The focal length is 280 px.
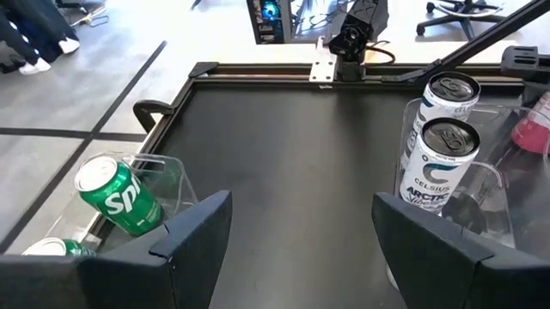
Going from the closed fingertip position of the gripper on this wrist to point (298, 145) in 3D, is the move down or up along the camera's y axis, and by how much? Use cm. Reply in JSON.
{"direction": "up", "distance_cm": 4.0}

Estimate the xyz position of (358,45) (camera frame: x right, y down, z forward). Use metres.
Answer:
(0.149, -0.205, 0.511)

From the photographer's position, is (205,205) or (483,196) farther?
(483,196)

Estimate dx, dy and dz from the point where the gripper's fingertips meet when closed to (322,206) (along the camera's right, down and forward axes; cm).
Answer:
(5.9, 5.7, 31.9)

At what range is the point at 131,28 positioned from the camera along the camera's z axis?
2.909 m

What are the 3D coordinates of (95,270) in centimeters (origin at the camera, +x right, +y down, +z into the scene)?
(-2.5, 1.6, 3.8)

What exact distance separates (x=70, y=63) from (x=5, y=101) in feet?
1.984

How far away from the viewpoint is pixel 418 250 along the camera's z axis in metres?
0.077

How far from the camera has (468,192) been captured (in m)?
0.409

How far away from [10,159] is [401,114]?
95.67 inches

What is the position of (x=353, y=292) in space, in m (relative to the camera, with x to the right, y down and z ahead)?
(0.095, 0.170, 0.347)

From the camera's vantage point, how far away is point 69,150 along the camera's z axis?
72.05 inches

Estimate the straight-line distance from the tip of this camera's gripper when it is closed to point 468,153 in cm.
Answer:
23.7

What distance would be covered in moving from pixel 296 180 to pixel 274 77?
28.4 cm

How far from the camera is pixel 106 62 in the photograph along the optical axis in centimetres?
253.0

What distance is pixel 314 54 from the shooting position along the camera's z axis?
685mm

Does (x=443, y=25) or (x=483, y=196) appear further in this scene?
(x=443, y=25)

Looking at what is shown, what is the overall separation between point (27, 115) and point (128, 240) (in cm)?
249.6

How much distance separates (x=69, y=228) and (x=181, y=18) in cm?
298.1

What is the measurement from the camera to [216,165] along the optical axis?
511 millimetres

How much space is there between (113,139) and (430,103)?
1.971 m

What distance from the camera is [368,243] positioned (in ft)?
1.259

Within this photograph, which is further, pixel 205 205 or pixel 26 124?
pixel 26 124

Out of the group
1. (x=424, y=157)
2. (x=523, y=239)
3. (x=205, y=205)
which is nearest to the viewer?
(x=205, y=205)

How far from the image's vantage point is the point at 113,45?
272.5cm

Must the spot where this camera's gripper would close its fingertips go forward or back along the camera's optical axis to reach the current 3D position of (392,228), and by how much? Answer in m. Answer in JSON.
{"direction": "back", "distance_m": 0.019}

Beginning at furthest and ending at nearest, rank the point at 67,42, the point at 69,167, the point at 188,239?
the point at 67,42
the point at 69,167
the point at 188,239
